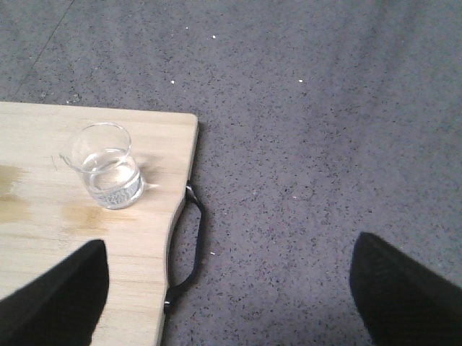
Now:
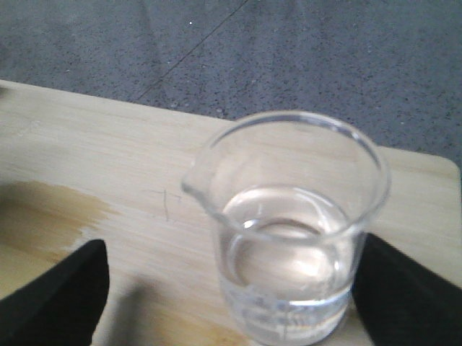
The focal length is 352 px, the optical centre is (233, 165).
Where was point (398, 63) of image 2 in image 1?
[189, 44]
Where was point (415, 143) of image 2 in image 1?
[189, 103]
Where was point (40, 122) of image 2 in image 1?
out of view
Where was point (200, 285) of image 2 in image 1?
[78, 194]
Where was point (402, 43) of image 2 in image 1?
[193, 26]
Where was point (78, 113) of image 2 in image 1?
out of view
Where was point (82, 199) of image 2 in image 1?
[5, 168]
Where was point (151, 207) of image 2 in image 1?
[46, 165]
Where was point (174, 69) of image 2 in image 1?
[36, 63]
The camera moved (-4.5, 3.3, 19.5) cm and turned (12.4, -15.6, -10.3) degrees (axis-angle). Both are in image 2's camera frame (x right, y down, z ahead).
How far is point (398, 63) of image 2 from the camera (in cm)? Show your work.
Same point in image 1: (189, 44)
Lens distortion: small
With the camera's turn undone = (189, 44) rotated by (-12.4, 15.6, 10.3) degrees = (300, 127)
Shift in x = 300 - 398 = -98 px
Pixels from centre = 300 - 233 = 67 px
Depth = (focal length × move right - pixels from centre × move ahead) / shift = (352 × (-4.5) - 67 × 19.5) / (-98) = (-1584 - 1306.5) / (-98) = -2890.5 / (-98) = 29.5 cm
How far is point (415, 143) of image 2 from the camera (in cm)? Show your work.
Same point in image 1: (189, 103)
Lens distortion: small
With the camera's turn undone = (189, 103) rotated by (-12.4, 15.6, 10.3) degrees = (290, 182)
Shift in x = 290 - 415 = -125 px
Pixels from centre = 290 - 233 = 57 px
Depth = (focal length × move right - pixels from centre × move ahead) / shift = (352 × (-4.5) - 57 × 19.5) / (-125) = (-1584 - 1111.5) / (-125) = -2695.5 / (-125) = 21.6 cm
